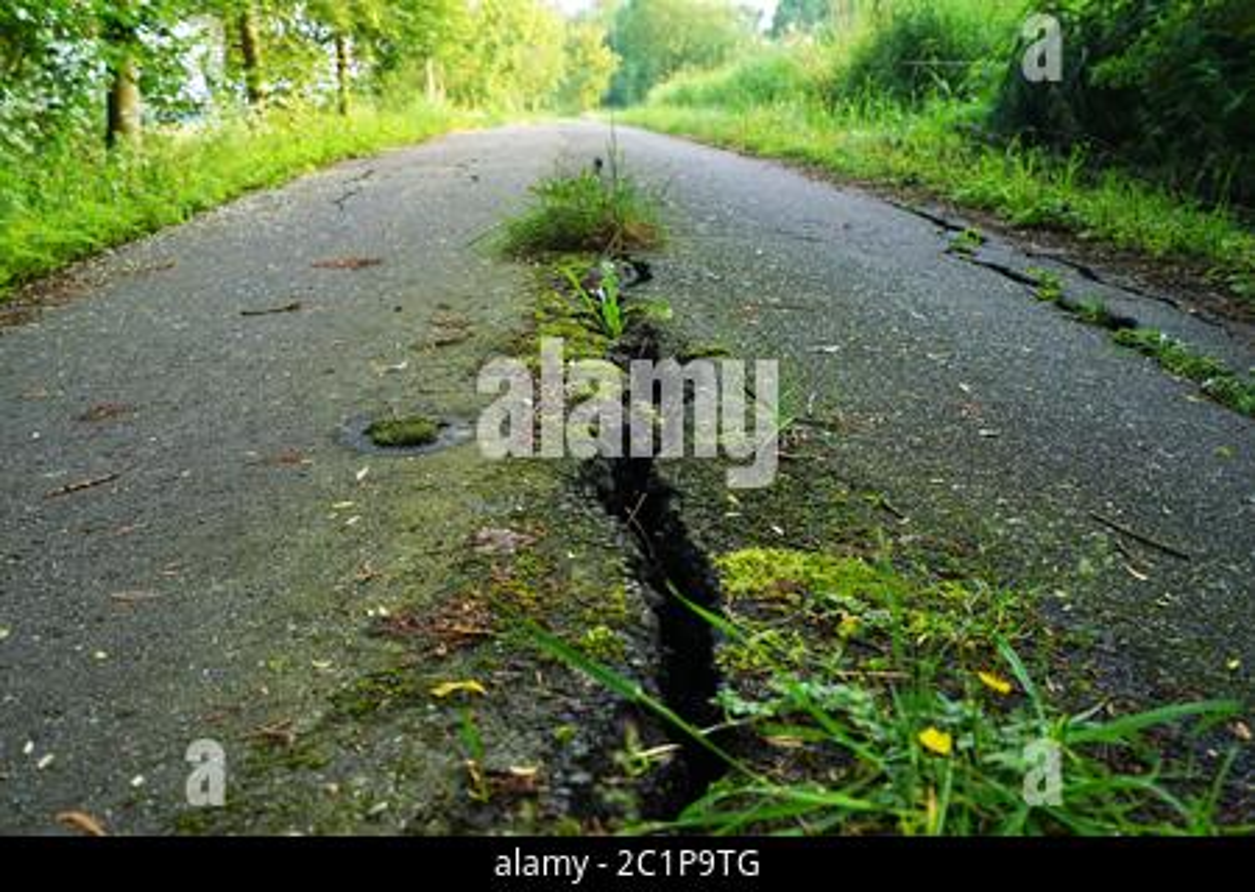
**Question:** Okay, the small pothole versus the small plant sprouting at column 601, row 296: which one's closer to the camera?
**Answer:** the small pothole

**Question:** how far away is the small pothole at column 402, row 436 from the small plant sprouting at column 601, row 296
**Answer:** 0.64 m

**Question:** Let me know the depth of the point at column 944, row 717.
**Answer:** 1.21 m

